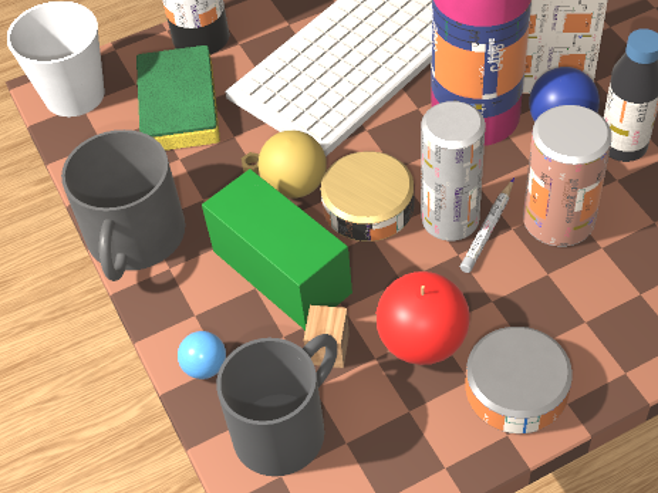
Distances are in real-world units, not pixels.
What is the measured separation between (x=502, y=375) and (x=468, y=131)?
0.660ft

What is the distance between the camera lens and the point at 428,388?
941 mm

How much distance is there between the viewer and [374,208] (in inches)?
39.91

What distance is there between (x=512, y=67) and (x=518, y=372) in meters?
0.290

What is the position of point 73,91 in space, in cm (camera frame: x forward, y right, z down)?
(112.0, -24.8, -15.0)

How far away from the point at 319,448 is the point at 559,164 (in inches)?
11.92

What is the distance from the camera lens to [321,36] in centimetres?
117.9

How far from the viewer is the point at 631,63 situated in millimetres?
987

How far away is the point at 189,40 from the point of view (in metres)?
1.176

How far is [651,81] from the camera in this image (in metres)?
0.992

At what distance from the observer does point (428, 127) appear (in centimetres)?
93.4

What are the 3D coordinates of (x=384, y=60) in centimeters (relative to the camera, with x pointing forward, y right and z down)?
(114.9, 5.6, -18.8)

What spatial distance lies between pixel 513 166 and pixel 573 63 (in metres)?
0.121

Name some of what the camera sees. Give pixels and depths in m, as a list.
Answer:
- block (330,326): 0.938 m
- can (518,380): 0.900 m
- sponge (178,97): 1.122 m

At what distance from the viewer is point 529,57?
1092mm
